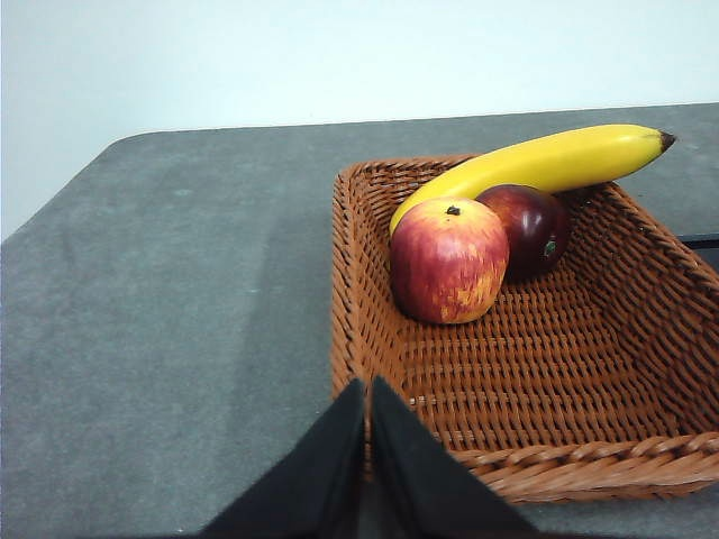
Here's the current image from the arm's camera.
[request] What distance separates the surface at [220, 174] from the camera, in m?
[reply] About 0.558 meters.
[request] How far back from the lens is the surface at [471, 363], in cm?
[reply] About 28.8 centimeters.
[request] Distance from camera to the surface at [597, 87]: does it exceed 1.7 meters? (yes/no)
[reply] No.
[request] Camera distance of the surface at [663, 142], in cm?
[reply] About 32.6 centimeters.
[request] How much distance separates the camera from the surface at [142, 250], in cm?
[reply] About 41.7 centimeters.
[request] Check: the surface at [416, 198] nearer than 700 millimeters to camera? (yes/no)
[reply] Yes.
